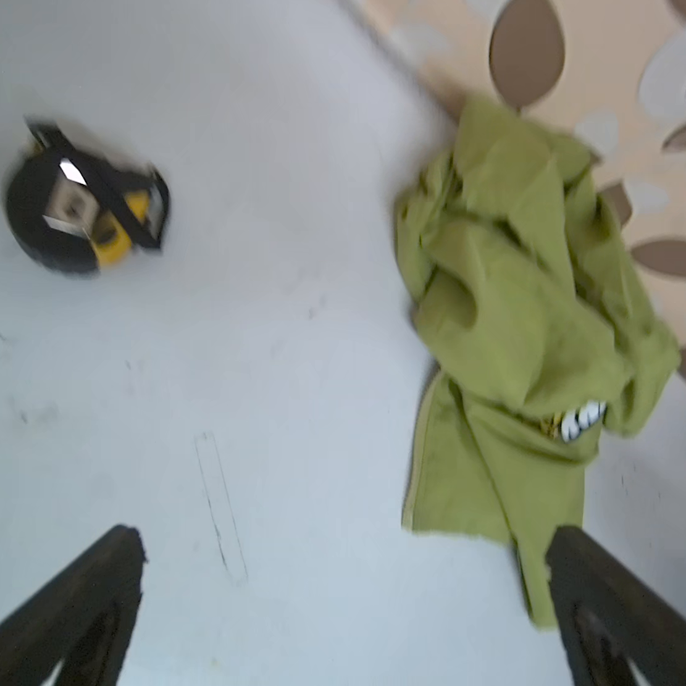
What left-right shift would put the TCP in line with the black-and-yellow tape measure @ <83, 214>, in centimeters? left by 13.6
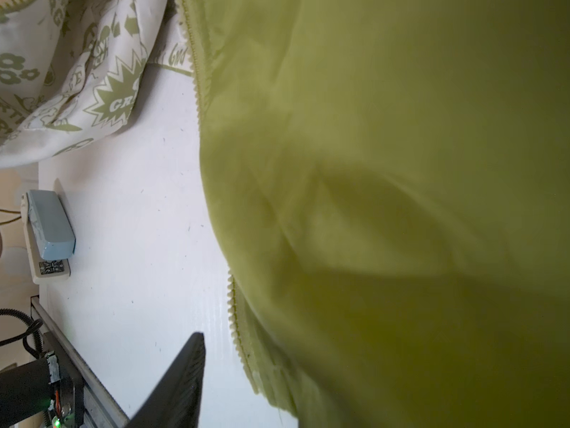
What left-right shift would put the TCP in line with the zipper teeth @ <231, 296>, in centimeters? left by 1.2
